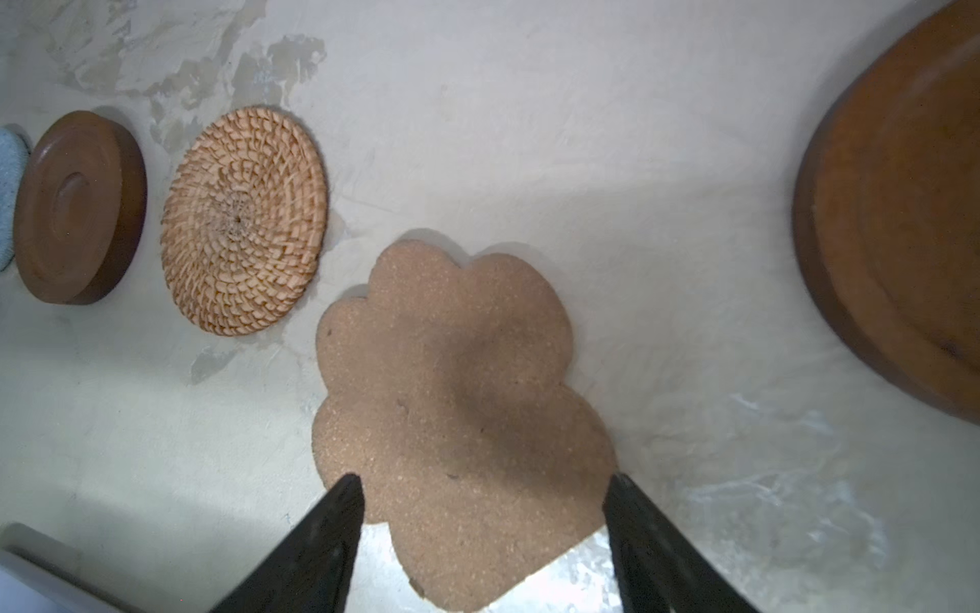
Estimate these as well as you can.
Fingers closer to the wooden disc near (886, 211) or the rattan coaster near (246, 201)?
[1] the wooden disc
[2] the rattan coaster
1
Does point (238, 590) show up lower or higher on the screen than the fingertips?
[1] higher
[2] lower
2
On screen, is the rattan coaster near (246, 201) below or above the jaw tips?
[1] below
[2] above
2
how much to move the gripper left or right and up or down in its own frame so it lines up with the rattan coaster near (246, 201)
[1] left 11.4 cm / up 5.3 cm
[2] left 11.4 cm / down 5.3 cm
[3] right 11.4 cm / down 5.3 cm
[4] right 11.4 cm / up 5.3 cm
1
